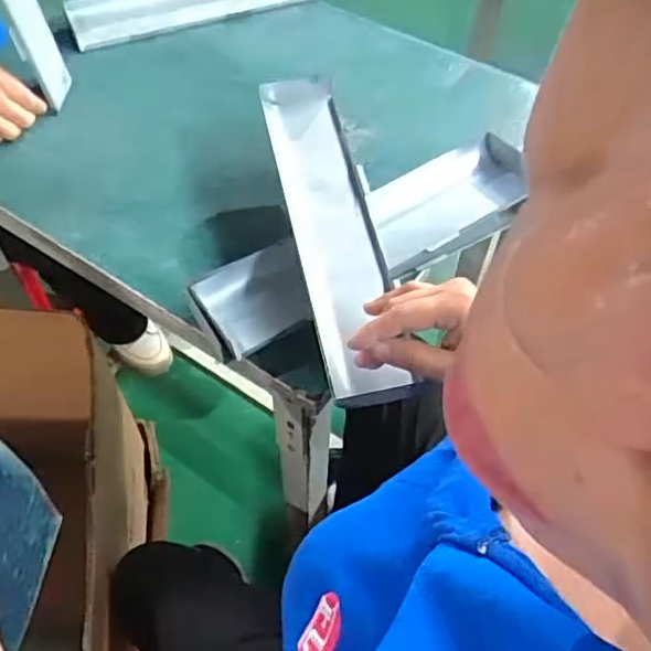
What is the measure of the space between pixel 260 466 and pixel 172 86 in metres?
0.812

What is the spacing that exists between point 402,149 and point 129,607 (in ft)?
2.005

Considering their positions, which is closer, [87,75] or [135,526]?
[87,75]

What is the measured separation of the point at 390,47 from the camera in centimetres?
80.1

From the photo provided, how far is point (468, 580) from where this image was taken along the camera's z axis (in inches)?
7.81

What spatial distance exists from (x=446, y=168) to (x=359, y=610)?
1.469ft

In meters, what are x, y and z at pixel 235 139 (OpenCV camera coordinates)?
(-0.099, -0.206, 0.702)

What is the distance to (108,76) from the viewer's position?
749 mm

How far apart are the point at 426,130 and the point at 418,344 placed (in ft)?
1.299

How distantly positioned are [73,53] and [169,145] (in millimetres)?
212

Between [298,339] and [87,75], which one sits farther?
[87,75]

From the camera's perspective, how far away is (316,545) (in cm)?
33.6

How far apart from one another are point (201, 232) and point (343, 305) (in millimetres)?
169

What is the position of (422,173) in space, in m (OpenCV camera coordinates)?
(0.091, -0.143, 0.596)

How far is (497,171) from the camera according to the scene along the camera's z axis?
61.4 centimetres

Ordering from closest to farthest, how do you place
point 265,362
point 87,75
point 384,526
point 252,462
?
point 384,526
point 265,362
point 87,75
point 252,462

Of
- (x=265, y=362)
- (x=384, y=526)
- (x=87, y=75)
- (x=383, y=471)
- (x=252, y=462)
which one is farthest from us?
(x=252, y=462)

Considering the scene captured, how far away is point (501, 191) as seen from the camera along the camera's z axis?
60.2 cm

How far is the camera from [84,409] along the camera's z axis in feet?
3.452

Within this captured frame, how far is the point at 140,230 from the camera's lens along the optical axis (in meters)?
0.605

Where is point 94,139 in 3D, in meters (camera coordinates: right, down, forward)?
(-0.247, -0.198, 0.677)

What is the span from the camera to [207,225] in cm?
60.3

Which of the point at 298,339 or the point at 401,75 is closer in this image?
the point at 298,339
